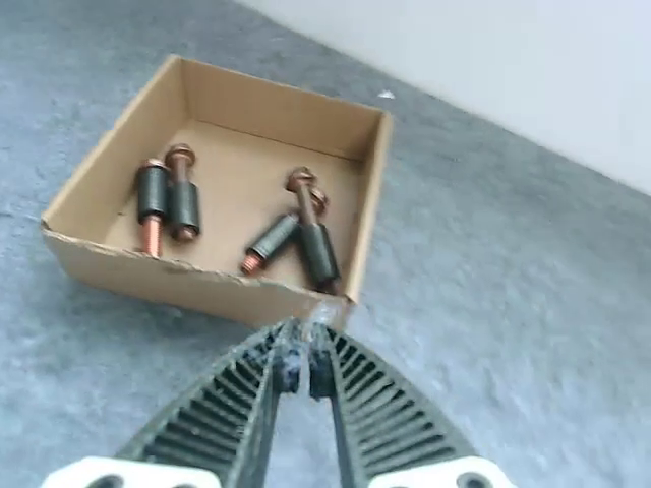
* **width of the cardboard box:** 152 mm
